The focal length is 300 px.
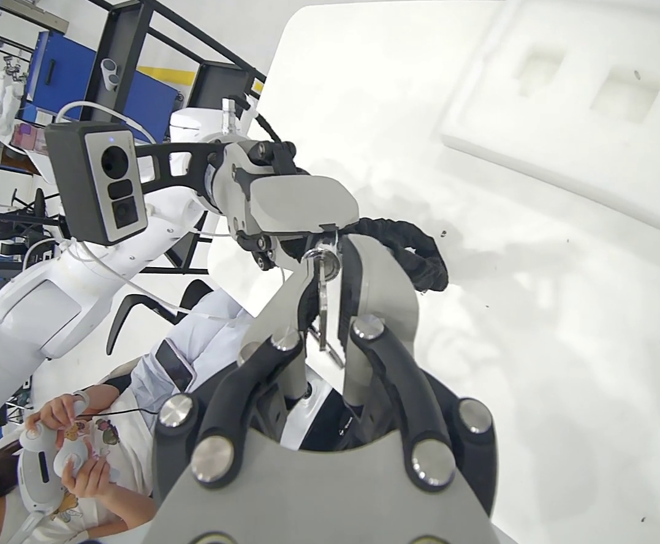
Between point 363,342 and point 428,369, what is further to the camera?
point 428,369

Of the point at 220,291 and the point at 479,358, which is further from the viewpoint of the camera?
the point at 220,291

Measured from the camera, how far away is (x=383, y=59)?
437mm

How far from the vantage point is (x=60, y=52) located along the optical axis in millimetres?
1325

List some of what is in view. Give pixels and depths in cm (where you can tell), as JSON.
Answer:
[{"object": "key", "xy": [322, 299]}, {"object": "foam tray", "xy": [594, 131], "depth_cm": 27.0}, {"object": "keyhole", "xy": [326, 260]}]

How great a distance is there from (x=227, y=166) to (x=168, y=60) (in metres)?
2.599

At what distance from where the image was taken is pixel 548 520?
31.3 cm

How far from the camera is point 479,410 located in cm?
6.9

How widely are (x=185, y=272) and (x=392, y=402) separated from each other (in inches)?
47.78

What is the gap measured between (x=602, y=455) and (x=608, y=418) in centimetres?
4.1

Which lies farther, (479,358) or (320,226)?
(479,358)

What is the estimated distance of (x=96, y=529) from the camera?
0.616 m

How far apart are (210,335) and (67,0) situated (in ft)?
20.026

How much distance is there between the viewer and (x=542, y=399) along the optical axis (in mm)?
324

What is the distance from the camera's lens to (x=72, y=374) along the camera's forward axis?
3.095 m

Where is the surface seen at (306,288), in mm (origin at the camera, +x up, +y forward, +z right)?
(-6, 106, -9)

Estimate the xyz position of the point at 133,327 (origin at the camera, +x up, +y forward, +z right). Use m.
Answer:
(-0.423, 2.255, -1.514)

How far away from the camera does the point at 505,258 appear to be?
0.348 m
